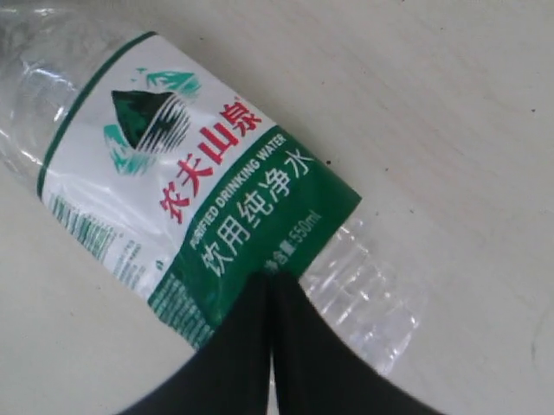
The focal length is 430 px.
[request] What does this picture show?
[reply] A clear plastic item with a green and white label printed with Chinese text lies on a pale surface, with a dark pointed shape at the bottom edge of the view.
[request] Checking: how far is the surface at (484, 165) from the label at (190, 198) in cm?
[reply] 9.8
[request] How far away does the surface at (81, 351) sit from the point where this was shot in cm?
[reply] 21.1
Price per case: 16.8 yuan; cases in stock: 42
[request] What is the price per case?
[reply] The price per case is 16.8 yuan.
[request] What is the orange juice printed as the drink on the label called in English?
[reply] It's purified drinking water, not orange juice
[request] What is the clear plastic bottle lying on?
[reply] A pale, flat surface
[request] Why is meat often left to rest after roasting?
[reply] Resting helps the meat keep its juices when it is cut.
